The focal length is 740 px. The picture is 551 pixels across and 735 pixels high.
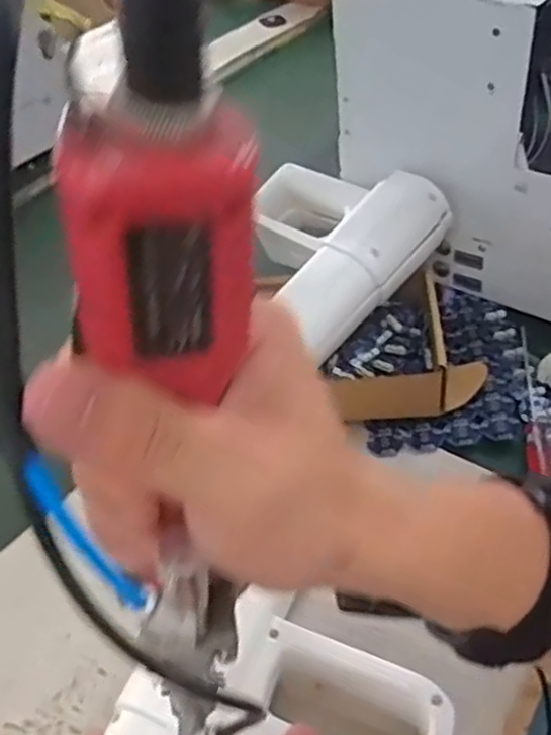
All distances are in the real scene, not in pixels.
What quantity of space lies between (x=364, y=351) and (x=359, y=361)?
0.012 metres

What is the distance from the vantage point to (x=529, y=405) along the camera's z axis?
591 millimetres

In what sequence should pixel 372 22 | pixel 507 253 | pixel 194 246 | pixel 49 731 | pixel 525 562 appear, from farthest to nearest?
1. pixel 507 253
2. pixel 372 22
3. pixel 49 731
4. pixel 525 562
5. pixel 194 246

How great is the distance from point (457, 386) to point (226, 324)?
18.06 inches

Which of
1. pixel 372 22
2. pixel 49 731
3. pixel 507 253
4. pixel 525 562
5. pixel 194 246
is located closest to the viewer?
pixel 194 246

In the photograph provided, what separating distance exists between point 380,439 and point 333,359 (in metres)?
0.075

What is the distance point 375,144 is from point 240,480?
0.527 metres

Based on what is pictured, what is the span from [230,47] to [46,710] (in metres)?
1.093

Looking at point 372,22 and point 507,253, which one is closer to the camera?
point 372,22

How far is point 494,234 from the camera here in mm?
635

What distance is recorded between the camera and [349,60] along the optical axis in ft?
2.004

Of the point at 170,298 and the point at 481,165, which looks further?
the point at 481,165

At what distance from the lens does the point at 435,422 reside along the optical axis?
23.16 inches

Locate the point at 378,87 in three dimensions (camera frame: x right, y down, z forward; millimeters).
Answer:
(87, -234, 614)

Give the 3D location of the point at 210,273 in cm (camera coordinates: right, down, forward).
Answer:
(-1.4, -2.0, 16.1)

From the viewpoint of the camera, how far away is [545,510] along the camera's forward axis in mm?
265

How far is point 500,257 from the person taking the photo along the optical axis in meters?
0.646

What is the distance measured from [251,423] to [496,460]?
41.5 cm

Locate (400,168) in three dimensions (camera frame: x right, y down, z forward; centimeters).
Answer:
(11.3, -17.7, 65.4)

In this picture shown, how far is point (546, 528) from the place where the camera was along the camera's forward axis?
0.263m

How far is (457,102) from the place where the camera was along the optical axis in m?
0.579

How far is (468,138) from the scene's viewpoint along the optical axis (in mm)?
593

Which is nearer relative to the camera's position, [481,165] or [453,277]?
[481,165]
